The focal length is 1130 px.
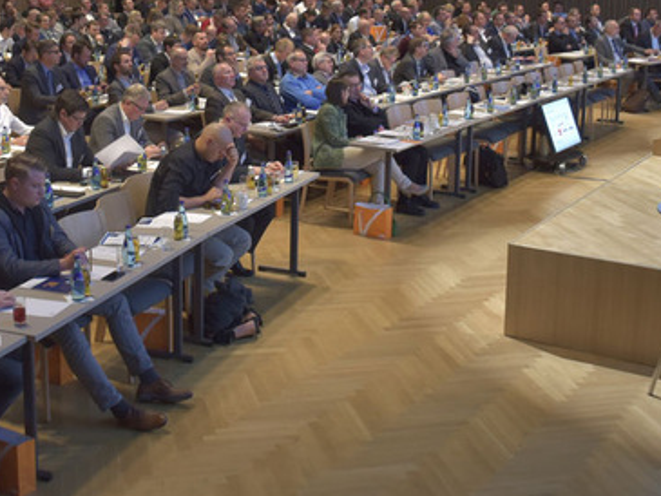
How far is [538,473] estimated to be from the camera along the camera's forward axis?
579 cm

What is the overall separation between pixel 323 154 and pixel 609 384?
3.92 m

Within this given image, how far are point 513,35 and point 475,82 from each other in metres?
3.17

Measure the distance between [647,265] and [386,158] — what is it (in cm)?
347

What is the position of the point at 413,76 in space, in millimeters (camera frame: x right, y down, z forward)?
(997, -2058, 13623)

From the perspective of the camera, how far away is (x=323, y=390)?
6.72m

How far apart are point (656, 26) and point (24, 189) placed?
50.6 feet

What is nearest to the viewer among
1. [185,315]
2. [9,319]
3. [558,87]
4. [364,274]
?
[9,319]

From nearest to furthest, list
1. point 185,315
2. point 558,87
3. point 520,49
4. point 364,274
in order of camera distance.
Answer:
point 185,315 → point 364,274 → point 558,87 → point 520,49

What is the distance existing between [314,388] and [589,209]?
2956 millimetres

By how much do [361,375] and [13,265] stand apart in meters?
2.24

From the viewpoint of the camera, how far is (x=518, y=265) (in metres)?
7.60

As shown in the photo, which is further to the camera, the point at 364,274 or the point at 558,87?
the point at 558,87

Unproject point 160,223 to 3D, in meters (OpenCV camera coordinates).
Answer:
(-1.09, -0.16, 7.17)

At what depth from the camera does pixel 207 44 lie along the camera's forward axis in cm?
1528

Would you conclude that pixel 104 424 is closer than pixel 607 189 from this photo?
Yes

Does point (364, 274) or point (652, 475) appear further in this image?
point (364, 274)

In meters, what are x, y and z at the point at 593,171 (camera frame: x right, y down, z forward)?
(2.99, -0.88, 13.11)

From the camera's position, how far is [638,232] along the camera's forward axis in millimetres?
7979

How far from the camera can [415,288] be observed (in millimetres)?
8646

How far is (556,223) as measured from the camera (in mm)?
8148

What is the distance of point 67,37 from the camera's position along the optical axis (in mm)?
14377

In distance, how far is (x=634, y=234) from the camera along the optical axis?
26.0ft
